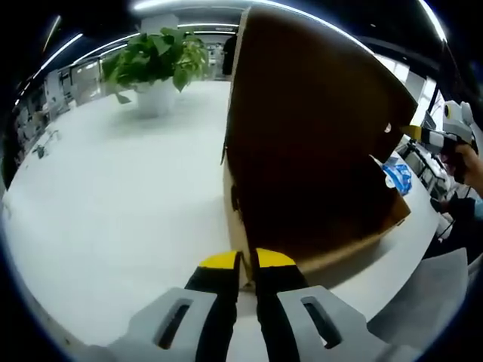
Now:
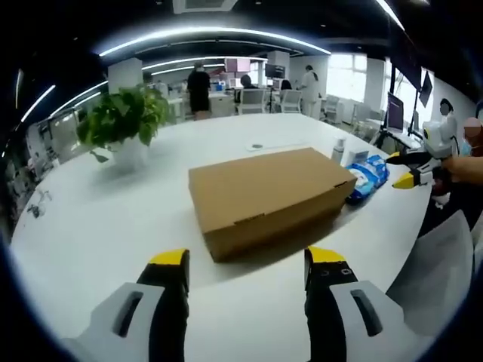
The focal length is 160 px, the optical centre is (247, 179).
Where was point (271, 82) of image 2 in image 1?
hidden
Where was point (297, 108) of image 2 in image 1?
hidden
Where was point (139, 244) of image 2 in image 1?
[151, 196]
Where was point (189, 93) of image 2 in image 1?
[223, 55]
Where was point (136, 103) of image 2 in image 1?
[176, 47]
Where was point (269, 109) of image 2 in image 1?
hidden
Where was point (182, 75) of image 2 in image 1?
[218, 38]
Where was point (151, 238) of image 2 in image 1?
[166, 191]
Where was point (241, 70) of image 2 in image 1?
hidden
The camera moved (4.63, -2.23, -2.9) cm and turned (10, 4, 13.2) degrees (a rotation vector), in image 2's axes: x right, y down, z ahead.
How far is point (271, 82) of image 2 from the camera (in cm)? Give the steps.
Match in image 1: hidden, so can't triangulate
Estimated depth ≈ 342.6 cm
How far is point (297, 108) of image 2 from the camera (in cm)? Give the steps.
Match in image 1: hidden, so can't triangulate
Estimated depth ≈ 313.5 cm
